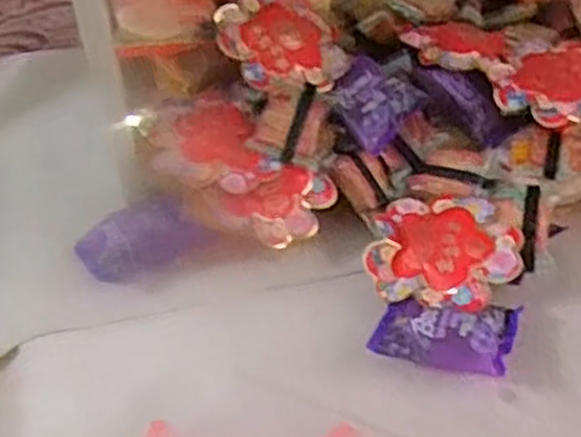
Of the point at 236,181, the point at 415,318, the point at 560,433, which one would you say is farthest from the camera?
the point at 236,181

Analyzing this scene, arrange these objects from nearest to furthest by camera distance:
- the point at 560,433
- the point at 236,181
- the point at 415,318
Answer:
the point at 560,433
the point at 415,318
the point at 236,181

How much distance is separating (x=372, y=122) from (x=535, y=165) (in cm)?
11.5

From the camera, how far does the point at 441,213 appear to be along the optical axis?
20.83 inches

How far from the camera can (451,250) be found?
499 mm

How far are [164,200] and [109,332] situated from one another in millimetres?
100

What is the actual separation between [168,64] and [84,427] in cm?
28.5

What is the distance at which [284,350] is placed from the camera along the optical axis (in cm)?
47.1

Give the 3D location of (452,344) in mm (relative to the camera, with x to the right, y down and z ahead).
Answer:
(94, 72, 454)

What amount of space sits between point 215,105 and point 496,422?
293mm

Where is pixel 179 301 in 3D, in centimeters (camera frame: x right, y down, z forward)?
(-7.2, 5.3, 51.2)

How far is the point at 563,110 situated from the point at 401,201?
124 mm

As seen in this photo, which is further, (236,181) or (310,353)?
(236,181)

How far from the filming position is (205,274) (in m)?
0.53

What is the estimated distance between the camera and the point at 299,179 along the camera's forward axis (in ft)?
1.78

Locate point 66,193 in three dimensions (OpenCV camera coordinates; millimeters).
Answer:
(-170, -19, 608)

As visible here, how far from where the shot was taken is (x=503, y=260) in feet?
1.60

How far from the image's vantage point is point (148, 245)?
0.54m

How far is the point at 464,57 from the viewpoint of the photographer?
56.8 cm

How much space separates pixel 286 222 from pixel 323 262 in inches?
1.44

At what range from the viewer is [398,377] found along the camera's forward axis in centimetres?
44.6

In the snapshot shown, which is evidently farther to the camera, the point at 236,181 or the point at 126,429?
the point at 236,181

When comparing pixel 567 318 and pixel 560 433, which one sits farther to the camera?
pixel 567 318
